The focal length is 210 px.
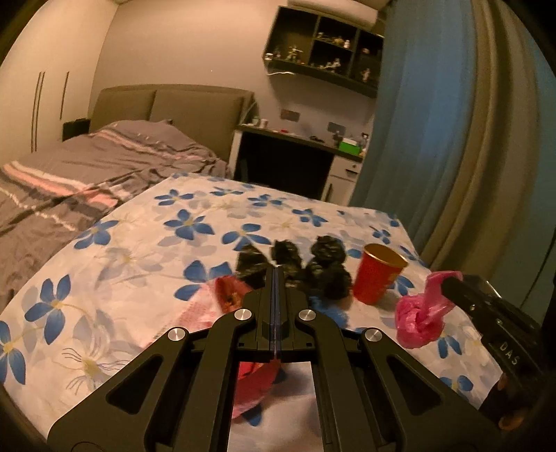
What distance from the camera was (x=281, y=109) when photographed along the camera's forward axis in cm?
175.8

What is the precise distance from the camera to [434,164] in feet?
2.078

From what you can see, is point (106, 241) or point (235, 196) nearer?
point (106, 241)

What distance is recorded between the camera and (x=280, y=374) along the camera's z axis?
6.93 inches

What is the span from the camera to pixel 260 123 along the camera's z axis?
1462 mm

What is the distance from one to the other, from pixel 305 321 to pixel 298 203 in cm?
57.7

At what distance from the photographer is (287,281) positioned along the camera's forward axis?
25.5 centimetres

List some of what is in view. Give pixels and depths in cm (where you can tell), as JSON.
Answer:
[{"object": "red paper cup", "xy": [377, 273], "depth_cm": 27.7}, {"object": "red-and-clear plastic wrapper", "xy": [226, 296]}]

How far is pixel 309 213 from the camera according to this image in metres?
0.590

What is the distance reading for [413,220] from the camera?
0.733m

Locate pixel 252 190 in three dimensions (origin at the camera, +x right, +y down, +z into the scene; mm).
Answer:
(-71, -99, 652)

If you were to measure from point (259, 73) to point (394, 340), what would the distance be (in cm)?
206.8

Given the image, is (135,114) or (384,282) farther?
(135,114)

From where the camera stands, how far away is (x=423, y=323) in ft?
0.456

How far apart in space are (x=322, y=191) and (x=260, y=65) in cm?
129.5

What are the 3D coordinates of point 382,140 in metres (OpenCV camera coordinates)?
(0.671, -0.509, 1.133)

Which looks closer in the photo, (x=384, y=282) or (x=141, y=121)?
(x=384, y=282)

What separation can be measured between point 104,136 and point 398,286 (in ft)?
6.521
